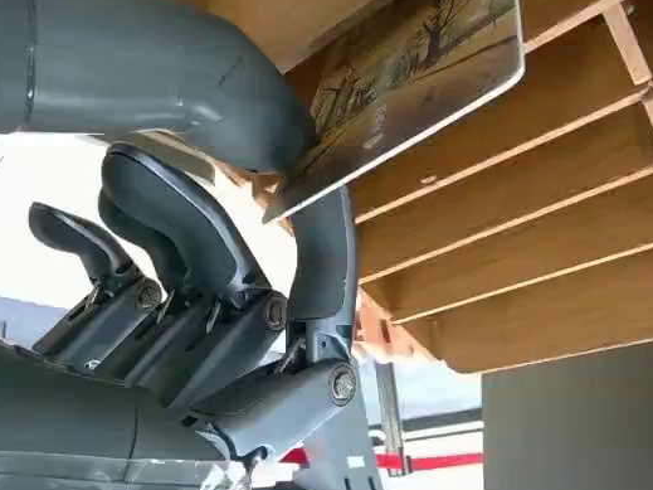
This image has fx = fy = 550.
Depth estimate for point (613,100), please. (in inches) 5.0 inches
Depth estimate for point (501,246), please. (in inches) 7.2 inches
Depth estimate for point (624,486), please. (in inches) 9.0 inches
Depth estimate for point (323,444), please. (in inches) 58.4 inches
